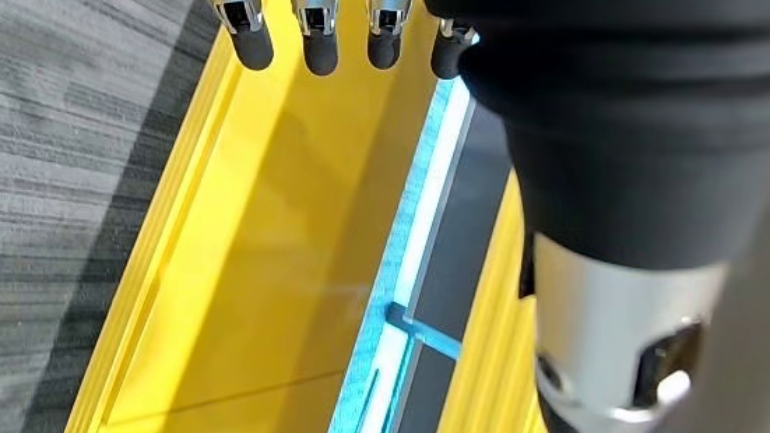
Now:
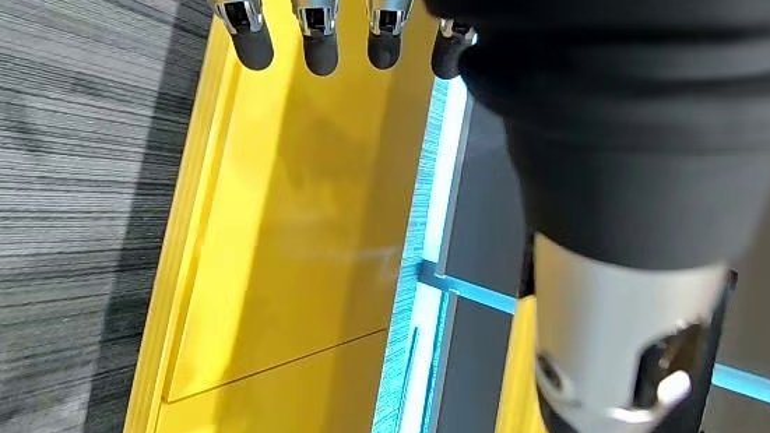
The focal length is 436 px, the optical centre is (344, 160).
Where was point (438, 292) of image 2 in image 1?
[404, 335]
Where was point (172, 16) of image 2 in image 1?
[174, 38]
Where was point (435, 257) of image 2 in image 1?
[405, 300]
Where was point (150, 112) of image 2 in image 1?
[137, 128]
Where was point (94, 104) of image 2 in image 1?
[83, 114]
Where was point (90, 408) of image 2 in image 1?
[30, 416]
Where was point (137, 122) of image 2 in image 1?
[123, 136]
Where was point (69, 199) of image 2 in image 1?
[43, 204]
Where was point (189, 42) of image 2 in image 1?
[187, 65]
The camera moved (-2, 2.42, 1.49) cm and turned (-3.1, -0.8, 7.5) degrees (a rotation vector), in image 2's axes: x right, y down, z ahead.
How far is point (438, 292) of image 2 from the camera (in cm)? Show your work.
In image 1: (404, 335)
Lens distortion: small
Without the rotation = (404, 335) rotated by (3.1, 0.8, -7.5) degrees = (429, 299)
Parallax in x = 429 - 438 = -9 px, too small to triangulate
Estimated depth ≈ 110.5 cm
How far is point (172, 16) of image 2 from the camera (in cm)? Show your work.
In image 1: (174, 38)
Lens distortion: small
Without the rotation = (174, 38) rotated by (3.1, 0.8, -7.5) degrees = (162, 36)
Parallax in y = 36 - 16 = 20 px
Pixels from centre = 36 - 160 = -124 px
Depth = (focal length * move down - pixels from centre * move ahead) / parallax = (436 * 2.42 - (-124) * 1.49) / 20 = (1055.12 - (-184.76)) / 20 = 1239.88 / 20 = 62.0 cm
